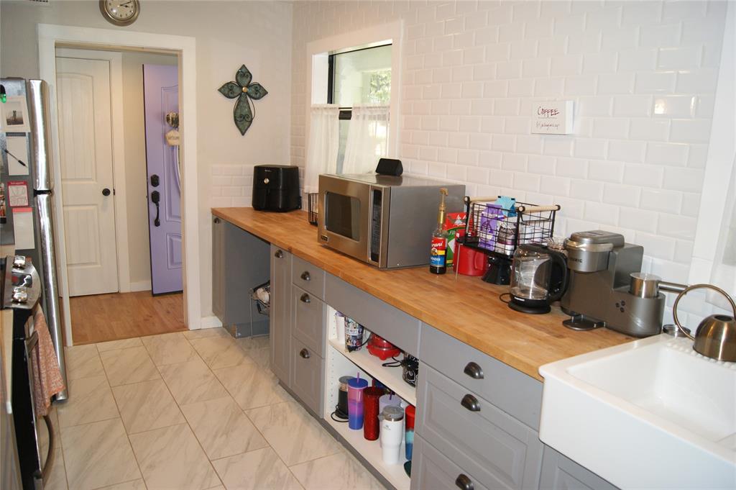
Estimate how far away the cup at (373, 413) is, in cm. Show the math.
Edge pixels: (373, 386), (368, 441)
Actual span ≈ 26.2 cm
Apparent span = √((373 - 368)² + (441 - 386)²) = 55 px
Focal length ≈ 550 px
Distance = focal length × actual span / apparent span = 550 × 26.2 / 55 = 262.0 cm
